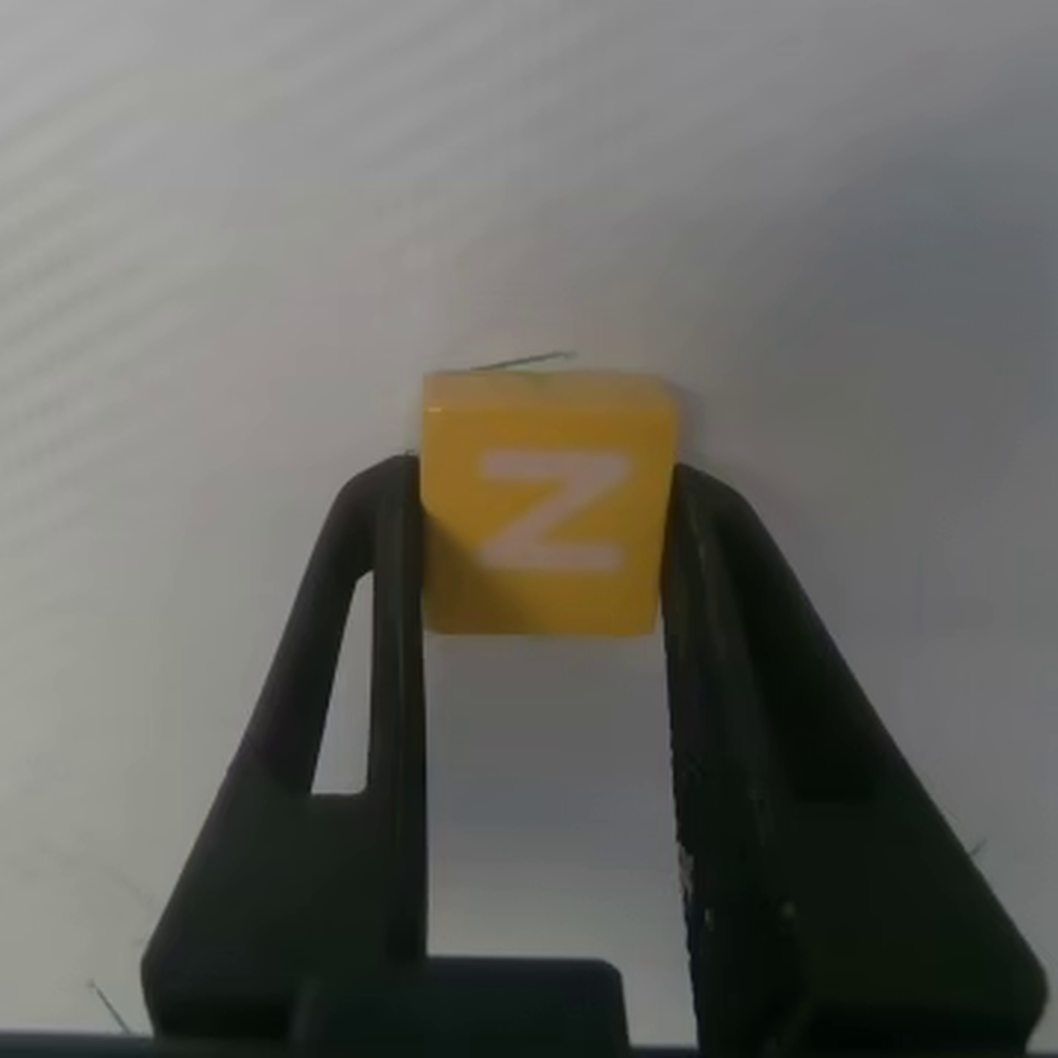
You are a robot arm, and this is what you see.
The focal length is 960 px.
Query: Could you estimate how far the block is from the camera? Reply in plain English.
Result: 11.2 centimetres from the camera.
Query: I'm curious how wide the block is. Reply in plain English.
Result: About 2.9 centimetres across.
